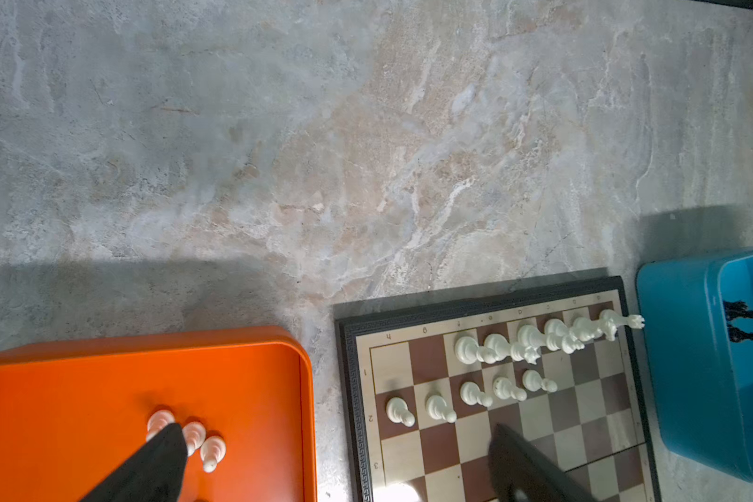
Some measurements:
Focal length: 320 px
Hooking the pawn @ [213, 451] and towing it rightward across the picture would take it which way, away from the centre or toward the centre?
Toward the centre

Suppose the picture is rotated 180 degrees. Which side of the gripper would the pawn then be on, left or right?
Right

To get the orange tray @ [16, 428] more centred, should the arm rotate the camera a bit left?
Yes

